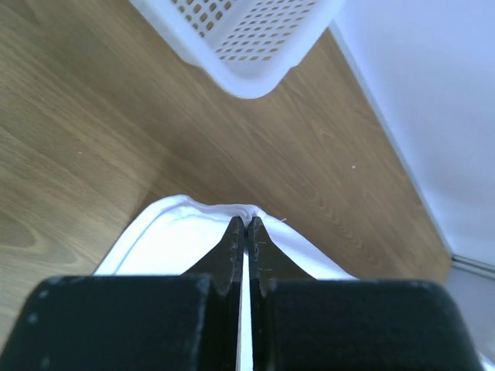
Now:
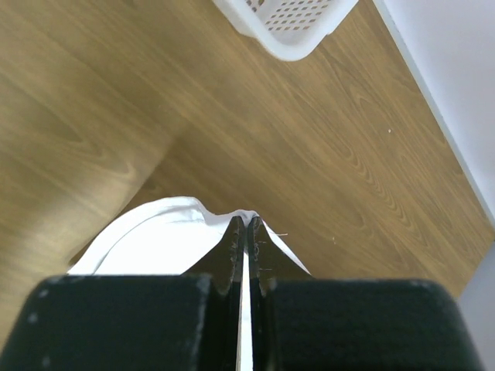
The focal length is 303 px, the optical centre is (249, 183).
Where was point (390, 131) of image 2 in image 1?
[354, 167]
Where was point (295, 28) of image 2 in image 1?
[253, 58]
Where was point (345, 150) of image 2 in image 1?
[309, 191]
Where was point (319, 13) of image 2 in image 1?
[282, 41]
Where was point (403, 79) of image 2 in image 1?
[364, 112]
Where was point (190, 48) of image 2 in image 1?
[120, 78]
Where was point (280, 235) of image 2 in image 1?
hidden
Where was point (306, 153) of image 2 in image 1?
[268, 198]
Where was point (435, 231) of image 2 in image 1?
[401, 266]
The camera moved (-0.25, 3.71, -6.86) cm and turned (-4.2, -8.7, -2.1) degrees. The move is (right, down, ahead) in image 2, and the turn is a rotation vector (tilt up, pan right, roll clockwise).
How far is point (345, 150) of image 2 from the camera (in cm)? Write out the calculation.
Match in image 1: (309, 191)
Lens distortion: small
Corrected for the turn = (309, 191) rotated by (4.2, 8.7, 2.1) degrees = (359, 172)
Shift in y = 172 - 150 = 22 px
Pixels from centre = 172 - 183 = -11 px
Depth = (focal length * move down - pixels from centre * move ahead) / shift = (303 * 3.71 - (-11) * (-6.86)) / 22 = (1124.13 - 75.46) / 22 = 1048.67 / 22 = 47.7 cm
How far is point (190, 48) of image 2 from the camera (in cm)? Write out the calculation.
Match in image 1: (120, 78)
Lens distortion: small
Corrected for the turn = (120, 78) rotated by (4.2, 8.7, 2.1) degrees = (173, 55)
Shift in x = 173 - 190 = -17 px
Pixels from centre = 173 - 249 = -76 px
Depth = (focal length * move right - pixels from centre * move ahead) / shift = (303 * (-0.25) - (-76) * (-6.86)) / (-17) = (-75.75 - 521.36) / (-17) = -597.11 / (-17) = 35.1 cm
